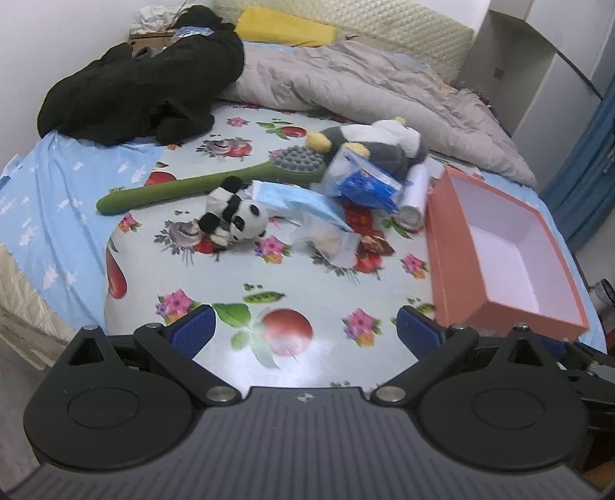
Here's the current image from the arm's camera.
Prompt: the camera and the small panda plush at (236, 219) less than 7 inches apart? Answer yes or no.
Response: no

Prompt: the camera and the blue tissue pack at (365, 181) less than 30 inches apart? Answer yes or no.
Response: yes

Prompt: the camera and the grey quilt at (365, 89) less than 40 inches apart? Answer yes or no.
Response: yes

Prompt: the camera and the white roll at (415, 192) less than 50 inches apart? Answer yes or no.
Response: yes

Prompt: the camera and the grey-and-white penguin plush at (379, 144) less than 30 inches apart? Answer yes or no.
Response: yes

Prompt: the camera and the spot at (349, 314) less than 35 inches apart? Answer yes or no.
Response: yes

